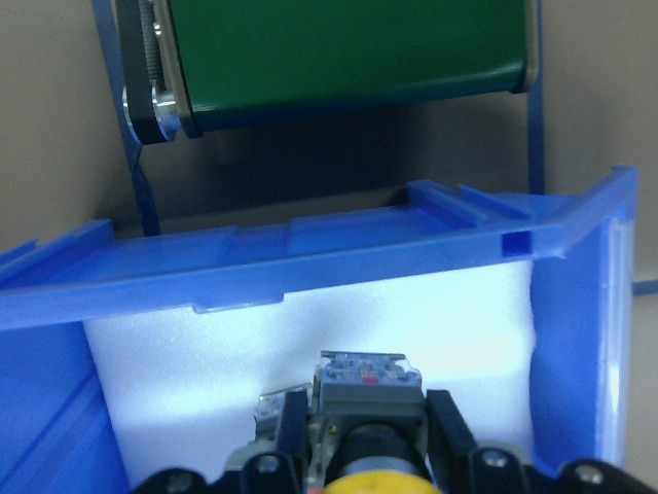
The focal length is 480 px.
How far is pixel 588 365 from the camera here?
0.26 meters

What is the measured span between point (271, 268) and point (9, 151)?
209 mm

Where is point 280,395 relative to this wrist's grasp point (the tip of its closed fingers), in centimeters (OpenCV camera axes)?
(-4.2, 2.9, 12.0)

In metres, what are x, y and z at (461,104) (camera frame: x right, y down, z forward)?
(0.076, -0.084, 0.281)

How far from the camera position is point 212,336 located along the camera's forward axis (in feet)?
0.90

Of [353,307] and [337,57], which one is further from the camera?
[353,307]

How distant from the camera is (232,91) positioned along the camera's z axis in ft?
0.66

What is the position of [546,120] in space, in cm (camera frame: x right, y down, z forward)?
(12.9, -7.6, 28.6)

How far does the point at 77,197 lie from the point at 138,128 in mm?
100

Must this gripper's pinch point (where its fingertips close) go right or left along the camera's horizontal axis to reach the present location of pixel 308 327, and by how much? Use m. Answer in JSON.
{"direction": "left", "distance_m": 0.025}

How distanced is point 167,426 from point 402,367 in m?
0.18

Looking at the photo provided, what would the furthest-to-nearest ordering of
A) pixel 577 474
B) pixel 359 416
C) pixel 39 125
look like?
pixel 39 125
pixel 359 416
pixel 577 474

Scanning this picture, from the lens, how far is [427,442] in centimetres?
14.8

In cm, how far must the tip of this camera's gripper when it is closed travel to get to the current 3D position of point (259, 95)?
13.7

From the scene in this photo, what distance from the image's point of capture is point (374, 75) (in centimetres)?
20.6

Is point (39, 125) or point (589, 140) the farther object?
point (589, 140)

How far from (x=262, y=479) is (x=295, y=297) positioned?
0.17m

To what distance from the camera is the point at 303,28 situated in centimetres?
19.8

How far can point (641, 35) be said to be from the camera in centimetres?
27.8

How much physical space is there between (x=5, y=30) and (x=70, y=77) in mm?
40

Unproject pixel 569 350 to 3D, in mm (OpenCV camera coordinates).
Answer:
(132, 57, 265)

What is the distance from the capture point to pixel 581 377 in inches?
10.26

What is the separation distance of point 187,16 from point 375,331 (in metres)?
0.19

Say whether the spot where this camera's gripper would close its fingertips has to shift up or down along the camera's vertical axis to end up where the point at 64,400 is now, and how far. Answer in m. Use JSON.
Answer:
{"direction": "down", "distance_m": 0.021}

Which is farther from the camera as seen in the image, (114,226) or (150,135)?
(114,226)

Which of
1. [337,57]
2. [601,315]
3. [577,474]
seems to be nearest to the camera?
[577,474]

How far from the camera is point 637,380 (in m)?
0.34
